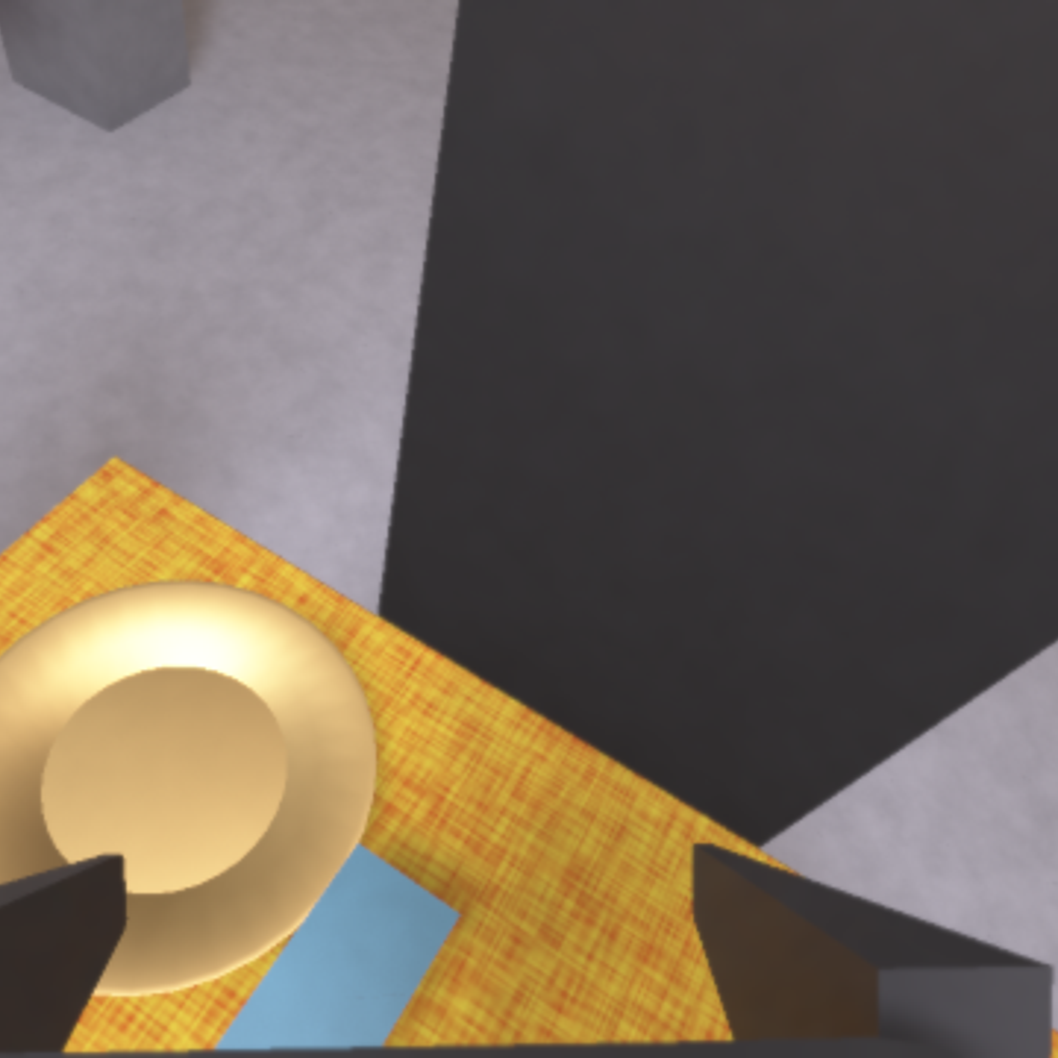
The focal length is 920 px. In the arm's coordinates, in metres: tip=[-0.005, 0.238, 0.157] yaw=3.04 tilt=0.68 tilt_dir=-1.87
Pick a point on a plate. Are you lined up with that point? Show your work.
Plate: at (163, 771)
Spot straight below the gripper: (347, 1047)
Gap right in the picture ≈ -0.084 m
Gap up in the picture ≈ 0.109 m
Picture right, in the arm's axes = (cos(yaw), sin(yaw)) = (cos(3.04), sin(3.04)) = (-0.995, 0.101)
Picture up, in the arm's axes = (-sin(yaw), cos(yaw)) = (-0.101, -0.995)
Move = gap right * picture right + gap up * picture up = -0.084 * (-0.995, 0.101) + 0.109 * (-0.101, -0.995) = (0.073, -0.117) m
Target = tip + move = (-0.005, 0.238) + (0.073, -0.117) = (0.068, 0.121) m
Length of the move = sqrt(0.073^2 + (-0.117)^2) = 0.138 m
Lined up (within 0.02 m)? 0.138 >= 0.02, so no
